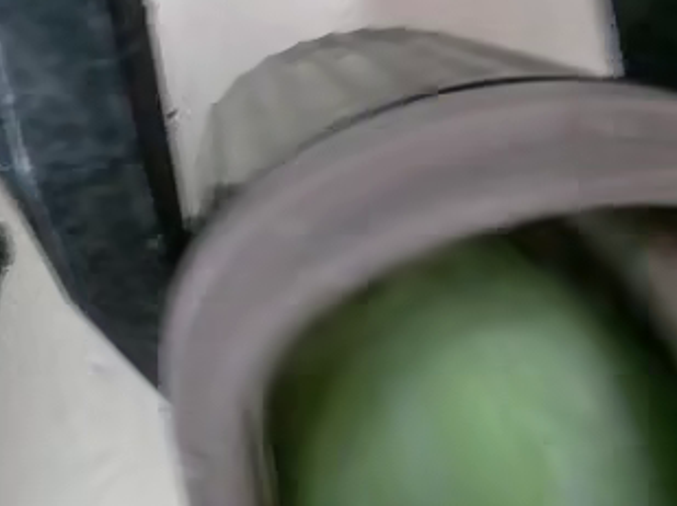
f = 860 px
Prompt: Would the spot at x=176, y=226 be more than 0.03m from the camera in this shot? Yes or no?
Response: yes

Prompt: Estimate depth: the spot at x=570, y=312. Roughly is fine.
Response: 0.06m

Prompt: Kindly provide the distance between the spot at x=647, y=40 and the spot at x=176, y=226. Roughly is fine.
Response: 0.04m

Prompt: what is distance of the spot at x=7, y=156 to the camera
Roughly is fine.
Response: 0.05m

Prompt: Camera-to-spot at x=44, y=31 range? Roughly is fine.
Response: 0.05m

